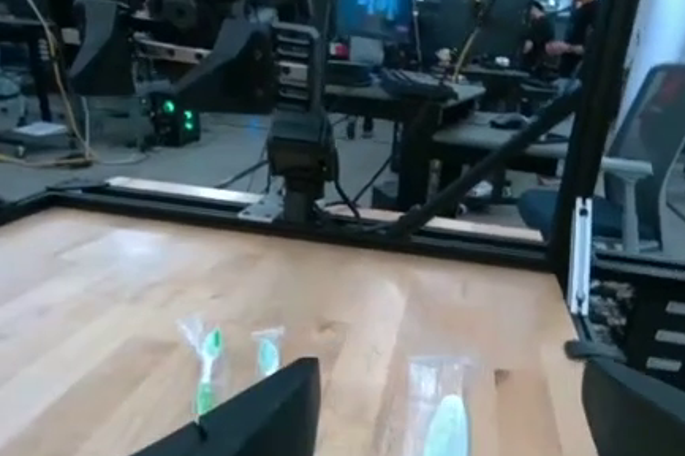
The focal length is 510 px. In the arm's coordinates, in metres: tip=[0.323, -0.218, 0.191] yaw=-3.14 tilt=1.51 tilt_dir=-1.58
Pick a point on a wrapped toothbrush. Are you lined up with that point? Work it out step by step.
Wrapped toothbrush: at (443, 447)
Going straight down, the gripper lands: below the picture
Gap right in the picture ≈ 0.047 m
Gap up in the picture ≈ 0.202 m
Picture right, in the arm's axes = (cos(yaw), sin(yaw)) = (cos(-3.14), sin(-3.14)) = (-1.000, -0.002)
Picture up, in the arm's axes = (-sin(yaw), cos(yaw)) = (0.002, -1.000)
Move = gap right × picture right + gap up × picture up = 0.047 × (-1.000, -0.002) + 0.202 × (0.002, -1.000) = (-0.047, -0.202) m
Goal = tip + move = (0.323, -0.218) + (-0.047, -0.202) = (0.276, -0.420) m
Distance to move = √((-0.047)² + (-0.202)²) = 0.207 m
Lined up (within 0.02 m)? 0.207 ≥ 0.02, so no
